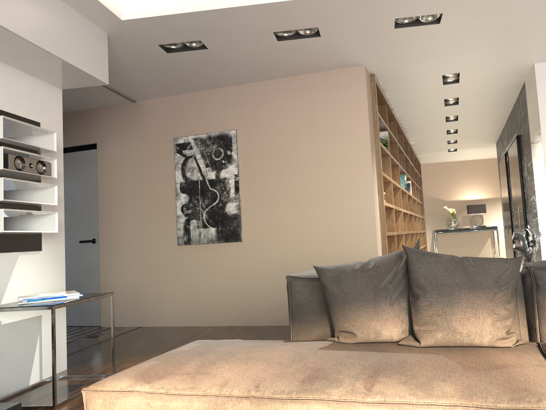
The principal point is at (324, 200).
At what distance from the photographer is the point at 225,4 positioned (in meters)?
3.31

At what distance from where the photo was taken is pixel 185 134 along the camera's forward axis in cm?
510

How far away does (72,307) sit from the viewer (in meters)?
5.43

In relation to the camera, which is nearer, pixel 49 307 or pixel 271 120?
pixel 49 307

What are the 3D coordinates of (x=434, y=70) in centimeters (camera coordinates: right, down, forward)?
(114, -134, 487)

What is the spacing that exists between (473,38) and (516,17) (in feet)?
1.41

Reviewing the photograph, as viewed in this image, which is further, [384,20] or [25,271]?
[384,20]

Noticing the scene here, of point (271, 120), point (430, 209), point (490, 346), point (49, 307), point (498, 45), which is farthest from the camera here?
point (430, 209)

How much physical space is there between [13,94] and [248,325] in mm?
2885

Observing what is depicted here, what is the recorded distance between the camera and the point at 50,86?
3.47 m

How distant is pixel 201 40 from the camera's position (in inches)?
150

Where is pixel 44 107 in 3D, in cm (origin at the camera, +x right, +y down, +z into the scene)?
(-203, -67, 340)

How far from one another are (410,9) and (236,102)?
217 cm

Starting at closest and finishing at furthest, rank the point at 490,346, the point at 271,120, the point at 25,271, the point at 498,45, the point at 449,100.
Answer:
1. the point at 490,346
2. the point at 25,271
3. the point at 498,45
4. the point at 271,120
5. the point at 449,100

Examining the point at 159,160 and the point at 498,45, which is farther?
the point at 159,160

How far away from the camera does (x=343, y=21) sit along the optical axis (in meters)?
3.63

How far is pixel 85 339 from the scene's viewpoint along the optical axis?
15.0 ft

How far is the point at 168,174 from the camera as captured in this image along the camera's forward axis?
513cm

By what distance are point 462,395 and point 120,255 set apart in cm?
475

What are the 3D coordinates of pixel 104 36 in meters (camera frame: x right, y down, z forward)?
(-1.66, -1.24, 3.55)

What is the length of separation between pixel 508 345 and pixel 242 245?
3461mm

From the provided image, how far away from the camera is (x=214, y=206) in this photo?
4.92 m

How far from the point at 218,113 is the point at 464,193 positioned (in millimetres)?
7814
